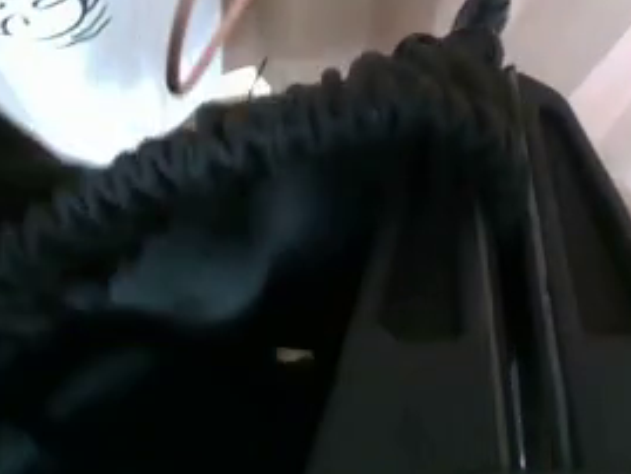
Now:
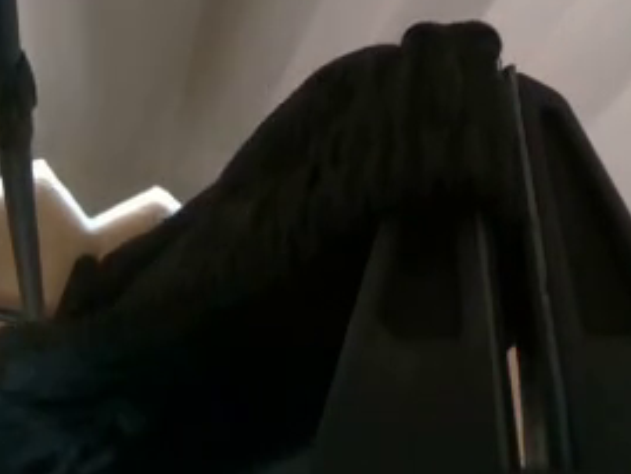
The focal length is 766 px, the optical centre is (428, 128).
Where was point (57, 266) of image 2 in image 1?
hidden
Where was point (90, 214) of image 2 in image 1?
hidden
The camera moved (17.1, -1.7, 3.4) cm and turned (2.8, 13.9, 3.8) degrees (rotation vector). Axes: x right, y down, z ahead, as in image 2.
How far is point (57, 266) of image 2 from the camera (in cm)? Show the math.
Match in image 1: hidden, so can't triangulate
Depth: about 119.4 cm
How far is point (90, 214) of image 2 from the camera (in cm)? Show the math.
Match in image 1: hidden, so can't triangulate
Depth: about 125.0 cm
